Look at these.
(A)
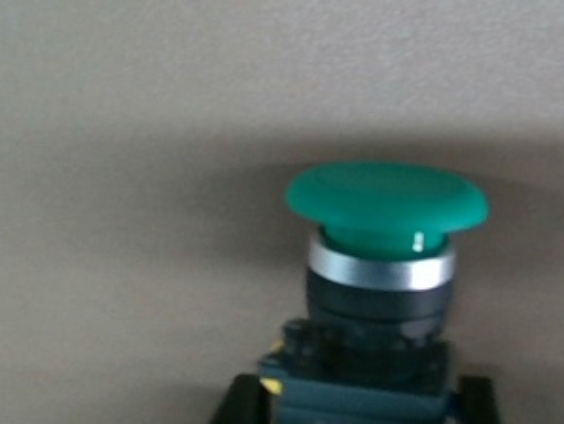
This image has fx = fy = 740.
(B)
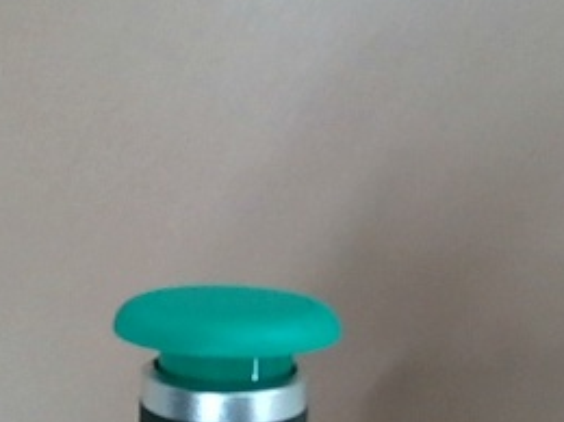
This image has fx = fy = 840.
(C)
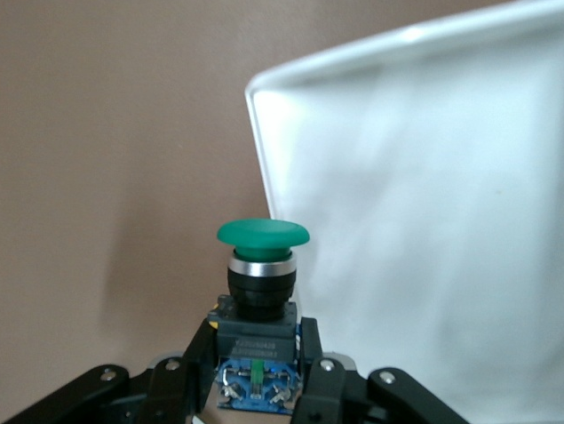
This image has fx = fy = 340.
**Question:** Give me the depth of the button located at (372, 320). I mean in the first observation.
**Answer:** About 140 mm.

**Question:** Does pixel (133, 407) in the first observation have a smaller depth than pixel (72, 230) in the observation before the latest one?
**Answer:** Yes.

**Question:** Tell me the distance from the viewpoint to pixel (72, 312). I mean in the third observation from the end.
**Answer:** About 182 mm.

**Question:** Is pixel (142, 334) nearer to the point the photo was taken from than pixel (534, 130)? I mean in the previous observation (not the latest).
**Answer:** Yes.

